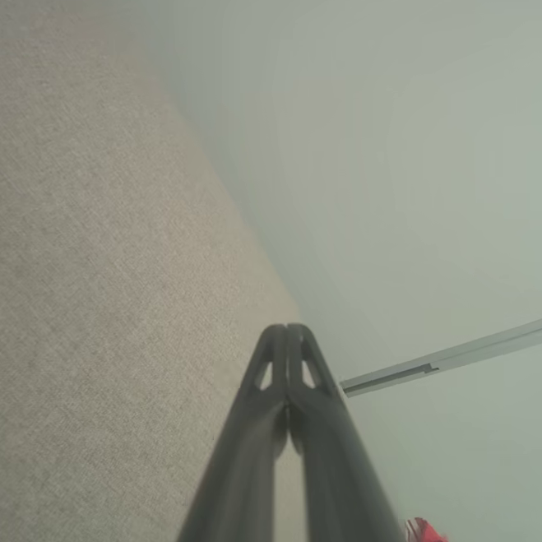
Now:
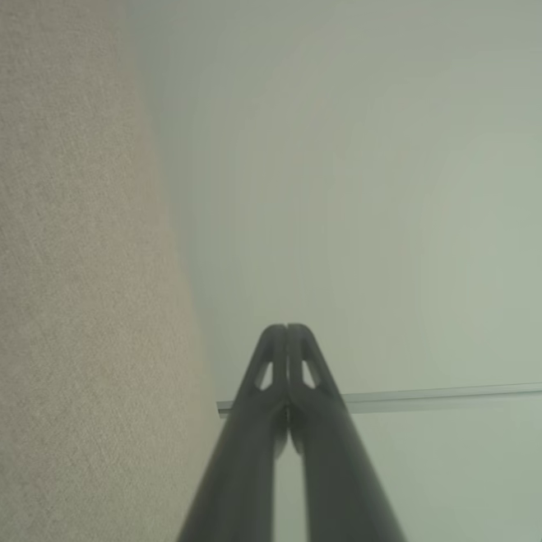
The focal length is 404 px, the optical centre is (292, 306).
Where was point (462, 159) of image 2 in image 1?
[523, 46]
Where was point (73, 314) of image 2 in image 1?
[171, 317]
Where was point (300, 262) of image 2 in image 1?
[380, 219]
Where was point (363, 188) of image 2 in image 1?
[422, 120]
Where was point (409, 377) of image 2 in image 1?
[536, 303]
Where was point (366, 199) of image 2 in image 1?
[428, 130]
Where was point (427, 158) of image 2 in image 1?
[482, 60]
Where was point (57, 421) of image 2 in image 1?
[183, 409]
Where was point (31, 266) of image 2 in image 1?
[122, 284]
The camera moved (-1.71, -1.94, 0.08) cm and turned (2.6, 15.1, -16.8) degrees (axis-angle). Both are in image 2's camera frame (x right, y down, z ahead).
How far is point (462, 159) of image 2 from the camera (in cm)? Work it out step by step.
Match in image 1: (523, 46)
Lens distortion: too large to triangulate
Depth by eye ~ 73.3 cm
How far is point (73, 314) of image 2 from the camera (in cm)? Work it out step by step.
Match in image 1: (171, 317)
Lens distortion: small
Without the rotation = (171, 317) rotated by (-2.6, -15.1, 16.8) degrees = (43, 281)
Disparity in y = 281 - 314 = -33 px
Pixels from centre = 281 - 306 = -25 px
Depth = (focal length * move down - pixels from centre * move ahead) / disparity = (404 * (-1.94) - (-25) * 0.08) / (-33) = (-783.76 - (-2)) / (-33) = -781.76 / (-33) = 23.7 cm
